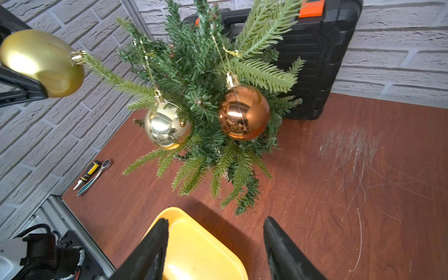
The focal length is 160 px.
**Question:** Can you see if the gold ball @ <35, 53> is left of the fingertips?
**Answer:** Yep

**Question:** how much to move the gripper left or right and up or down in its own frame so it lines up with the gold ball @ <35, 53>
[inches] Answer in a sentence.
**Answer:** The in-plane displacement from the gripper axis to the gold ball @ <35, 53> amounts to 6.3 inches left and 3.5 inches up.

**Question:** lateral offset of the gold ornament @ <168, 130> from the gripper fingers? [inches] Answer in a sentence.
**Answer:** The side-to-side move that centers the gripper on the gold ornament @ <168, 130> is 2.1 inches left.

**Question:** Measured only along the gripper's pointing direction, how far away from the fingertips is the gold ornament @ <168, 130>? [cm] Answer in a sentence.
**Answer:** The forward distance from the fingertips along the tool axis to the gold ornament @ <168, 130> is 9.7 centimeters.

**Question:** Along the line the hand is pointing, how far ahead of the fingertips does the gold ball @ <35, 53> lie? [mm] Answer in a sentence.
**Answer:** The approach-axis offset between the TCP and the gold ball @ <35, 53> is 90 millimeters.

